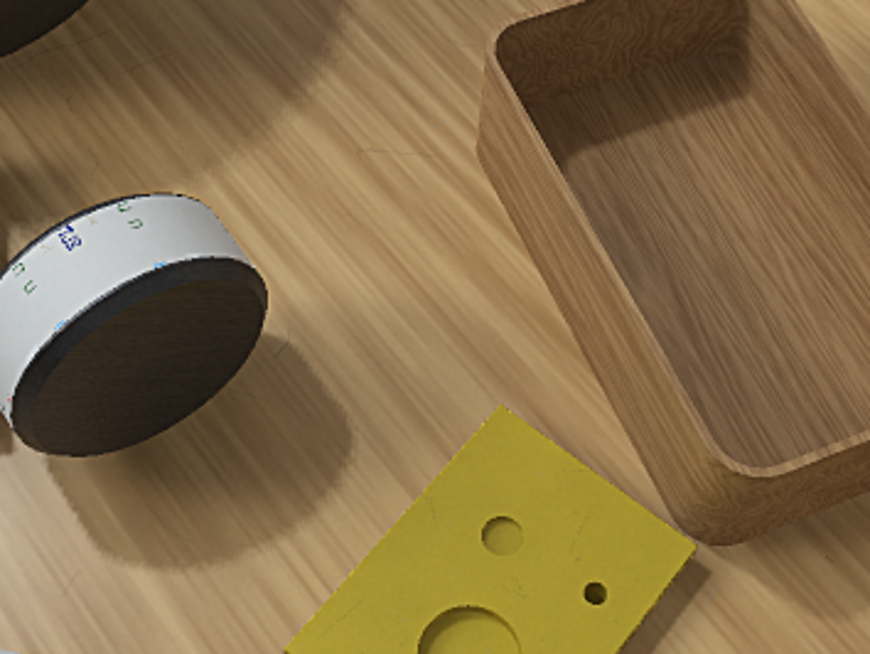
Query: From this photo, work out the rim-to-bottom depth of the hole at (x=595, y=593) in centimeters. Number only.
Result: 0.9
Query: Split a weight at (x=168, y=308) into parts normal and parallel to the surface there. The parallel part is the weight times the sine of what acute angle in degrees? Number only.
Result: 90
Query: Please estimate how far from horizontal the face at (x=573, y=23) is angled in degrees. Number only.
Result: 90
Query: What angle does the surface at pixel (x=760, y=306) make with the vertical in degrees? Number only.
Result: 90
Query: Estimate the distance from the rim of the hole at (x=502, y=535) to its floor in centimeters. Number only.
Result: 0.3
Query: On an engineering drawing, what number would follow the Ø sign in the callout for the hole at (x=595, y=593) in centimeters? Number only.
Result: 0.7
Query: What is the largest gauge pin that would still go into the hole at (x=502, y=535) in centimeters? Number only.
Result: 1.3
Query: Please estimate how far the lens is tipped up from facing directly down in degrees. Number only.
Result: 30
